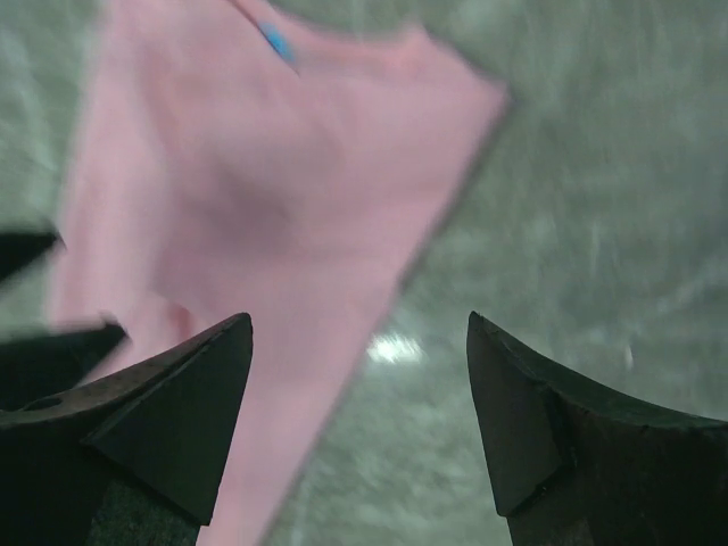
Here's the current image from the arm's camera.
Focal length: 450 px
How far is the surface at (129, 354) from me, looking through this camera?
12.9 inches
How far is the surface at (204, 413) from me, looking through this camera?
4.2 inches
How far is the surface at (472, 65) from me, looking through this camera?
9.2 inches
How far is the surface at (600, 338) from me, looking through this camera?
9.4 inches
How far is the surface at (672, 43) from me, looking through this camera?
8.2 inches
